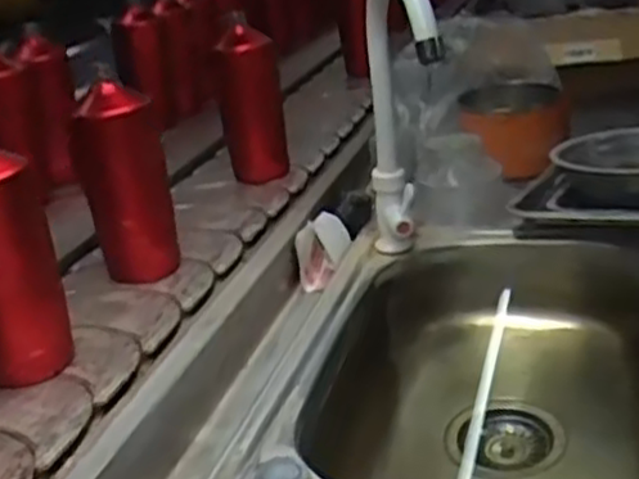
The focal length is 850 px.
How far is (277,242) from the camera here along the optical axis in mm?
951

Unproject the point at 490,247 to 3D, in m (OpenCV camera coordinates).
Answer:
(0.192, 0.009, 0.947)

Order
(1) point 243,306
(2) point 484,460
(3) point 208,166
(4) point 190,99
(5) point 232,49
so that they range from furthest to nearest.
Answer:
(4) point 190,99
(3) point 208,166
(5) point 232,49
(1) point 243,306
(2) point 484,460

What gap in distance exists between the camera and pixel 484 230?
96.1cm

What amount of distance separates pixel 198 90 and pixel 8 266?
0.89 m

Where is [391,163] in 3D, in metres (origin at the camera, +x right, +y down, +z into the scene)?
(0.079, -0.083, 0.925)

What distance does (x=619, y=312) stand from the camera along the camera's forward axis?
0.86 metres

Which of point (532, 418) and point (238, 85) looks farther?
point (238, 85)

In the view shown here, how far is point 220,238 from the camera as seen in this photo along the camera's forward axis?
960 millimetres

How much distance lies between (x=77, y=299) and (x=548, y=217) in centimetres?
49.6

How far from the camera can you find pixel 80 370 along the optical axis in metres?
0.74

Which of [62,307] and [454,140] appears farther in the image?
[454,140]

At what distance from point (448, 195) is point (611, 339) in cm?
26.5

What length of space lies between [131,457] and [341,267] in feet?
1.29

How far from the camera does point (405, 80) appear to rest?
44.13 inches

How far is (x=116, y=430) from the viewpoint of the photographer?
0.63m

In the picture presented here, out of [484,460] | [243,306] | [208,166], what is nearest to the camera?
[484,460]

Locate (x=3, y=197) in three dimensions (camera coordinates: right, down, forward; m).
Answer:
(-0.244, -0.033, 0.682)

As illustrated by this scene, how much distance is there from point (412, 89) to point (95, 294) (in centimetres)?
49.8

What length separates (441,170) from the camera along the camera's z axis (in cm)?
99.5

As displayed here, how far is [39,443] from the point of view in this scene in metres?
0.65

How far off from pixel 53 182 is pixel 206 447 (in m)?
0.60

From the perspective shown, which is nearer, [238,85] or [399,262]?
[399,262]
